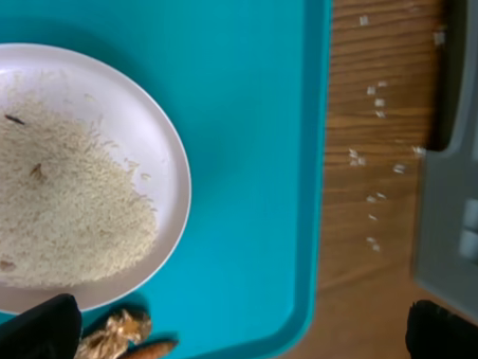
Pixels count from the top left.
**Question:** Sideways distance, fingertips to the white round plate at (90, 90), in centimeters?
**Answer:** That's 10 cm left.

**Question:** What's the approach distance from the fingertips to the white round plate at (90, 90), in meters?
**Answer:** Approx. 0.16 m.

